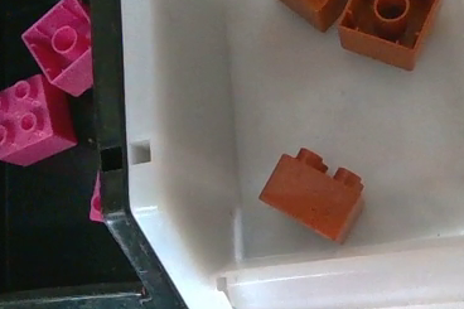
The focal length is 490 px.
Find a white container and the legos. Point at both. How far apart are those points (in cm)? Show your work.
White container: pixel (365, 135), depth ≈ 20.4 cm
Legos: pixel (28, 119), depth ≈ 22.1 cm
Difference in the image plane ≈ 14.8 cm
Depth difference = 22.1 - 20.4 = 1.7 cm
Straight-line distance = sqrt(difference in the image plane^2 + depth difference^2) = sqrt(14.8^2 + 1.7^2) = 14.9 cm
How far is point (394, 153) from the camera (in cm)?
20.0
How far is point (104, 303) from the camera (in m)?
0.180
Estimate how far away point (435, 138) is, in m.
0.197
